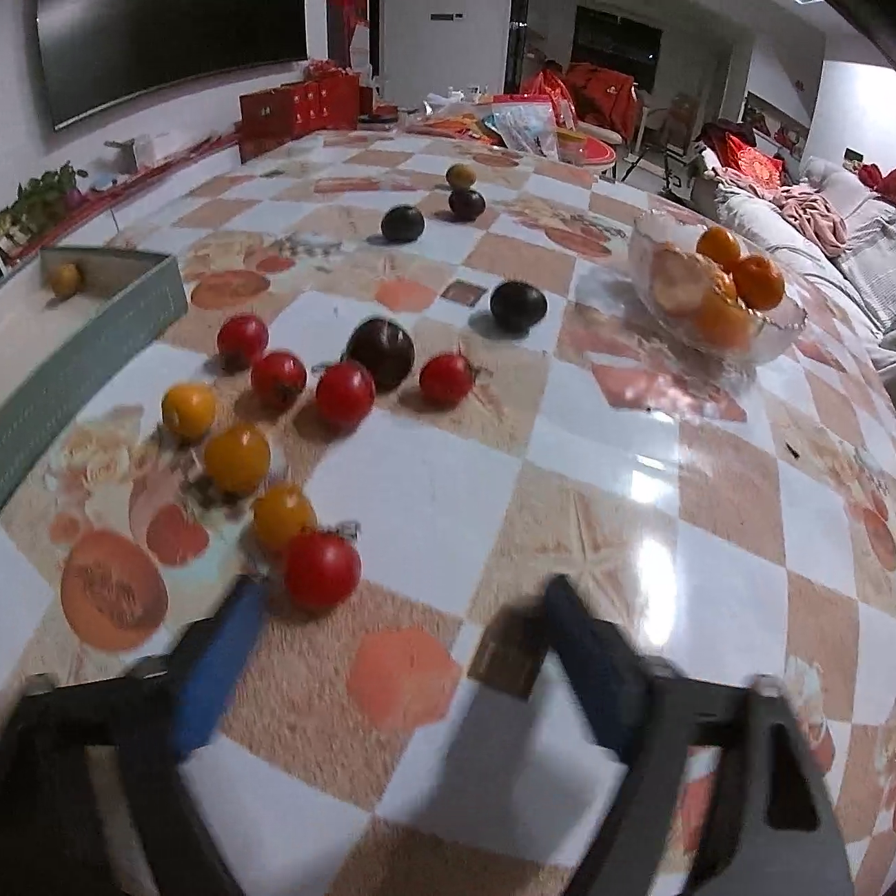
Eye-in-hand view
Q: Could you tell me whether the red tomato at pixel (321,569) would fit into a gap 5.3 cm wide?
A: yes
